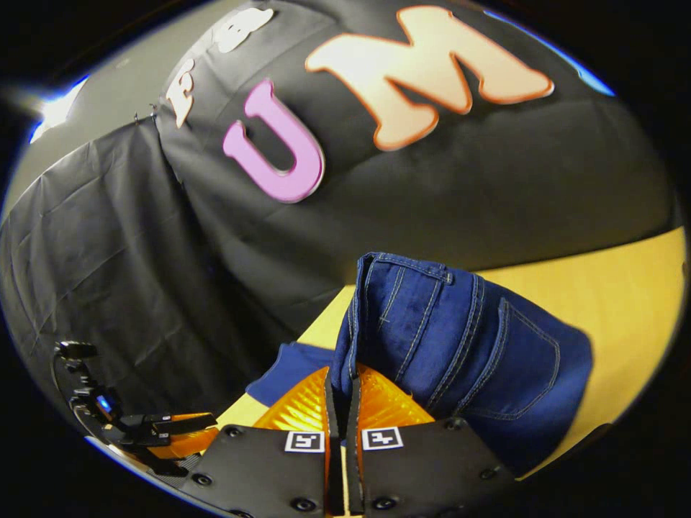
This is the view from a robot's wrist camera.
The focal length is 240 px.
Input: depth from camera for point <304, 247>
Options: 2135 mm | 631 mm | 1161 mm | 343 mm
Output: 631 mm
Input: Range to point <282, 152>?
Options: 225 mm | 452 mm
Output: 452 mm
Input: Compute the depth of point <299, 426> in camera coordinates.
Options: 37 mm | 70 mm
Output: 70 mm
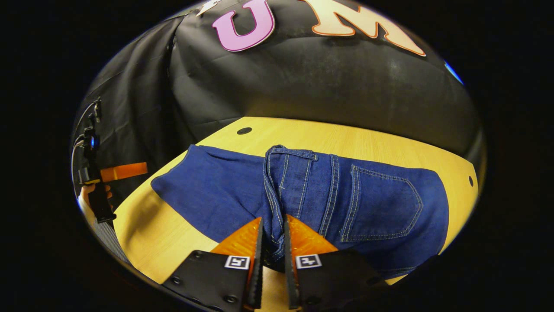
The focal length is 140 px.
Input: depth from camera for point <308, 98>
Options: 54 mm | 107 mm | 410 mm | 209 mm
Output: 410 mm
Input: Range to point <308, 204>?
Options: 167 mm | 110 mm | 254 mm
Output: 167 mm
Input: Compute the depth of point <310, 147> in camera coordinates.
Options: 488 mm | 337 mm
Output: 337 mm
